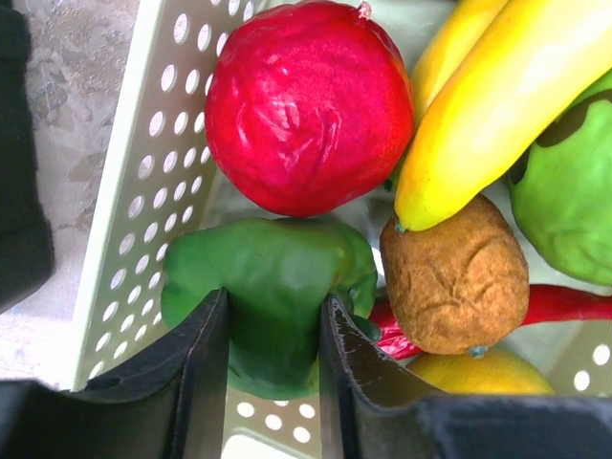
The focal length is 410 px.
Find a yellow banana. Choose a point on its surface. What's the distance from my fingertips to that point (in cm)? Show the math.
Where the fingertips would meet: pixel (277, 299), depth ≈ 14.8 cm
Yellow banana: pixel (553, 42), depth ≈ 10.9 cm
Forward = object depth − fingertip depth = 10.9 − 14.8 = -3.9 cm
Right of the fingertips ≈ 7.6 cm
Down from the fingertips ≈ -7.5 cm
Total distance = √(forward² + right² + down²) = √((-3.9)² + 7.6² + (-7.5)²) = 11.4 cm
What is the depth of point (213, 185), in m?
0.207
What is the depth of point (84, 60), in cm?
20.2
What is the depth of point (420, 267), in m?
0.155
